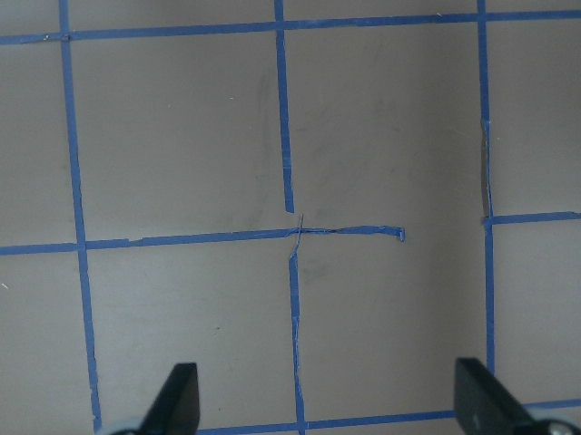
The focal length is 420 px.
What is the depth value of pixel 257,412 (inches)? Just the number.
20.2
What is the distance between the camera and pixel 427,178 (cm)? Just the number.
50.1
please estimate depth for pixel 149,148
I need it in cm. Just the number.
48.6
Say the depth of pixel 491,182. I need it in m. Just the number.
0.505
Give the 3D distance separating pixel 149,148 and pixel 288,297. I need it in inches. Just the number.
9.4
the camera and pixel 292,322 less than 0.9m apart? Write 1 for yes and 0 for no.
1
